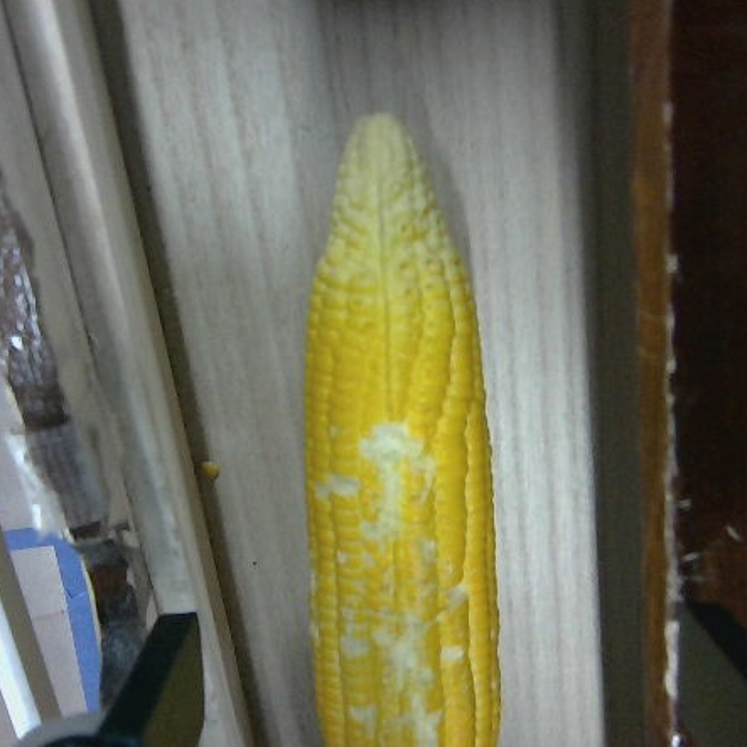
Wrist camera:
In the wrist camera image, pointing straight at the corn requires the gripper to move up.
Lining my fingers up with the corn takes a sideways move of 0.7cm left.
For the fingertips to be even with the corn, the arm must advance 1.9cm.
